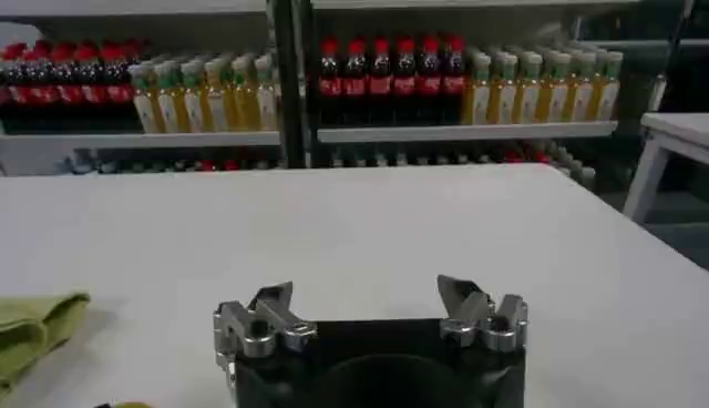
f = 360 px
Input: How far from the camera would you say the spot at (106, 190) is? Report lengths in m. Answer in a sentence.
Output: In camera coordinates, the spot at (106, 190) has a depth of 0.545 meters.
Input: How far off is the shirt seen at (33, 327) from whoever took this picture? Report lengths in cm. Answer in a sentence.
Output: In camera coordinates, the shirt seen at (33, 327) has a depth of 26.6 centimeters.
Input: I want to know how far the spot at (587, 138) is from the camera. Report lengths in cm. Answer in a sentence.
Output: Looking through the camera, the spot at (587, 138) is about 123.7 centimeters away.
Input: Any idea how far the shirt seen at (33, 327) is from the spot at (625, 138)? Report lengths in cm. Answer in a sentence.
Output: As the crow flies, the shirt seen at (33, 327) to the spot at (625, 138) is 136.3 centimeters.
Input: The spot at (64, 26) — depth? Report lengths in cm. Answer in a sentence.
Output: Seen from the camera, the spot at (64, 26) lies at a depth of 124.8 centimeters.
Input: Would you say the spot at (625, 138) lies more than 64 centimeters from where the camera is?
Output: yes
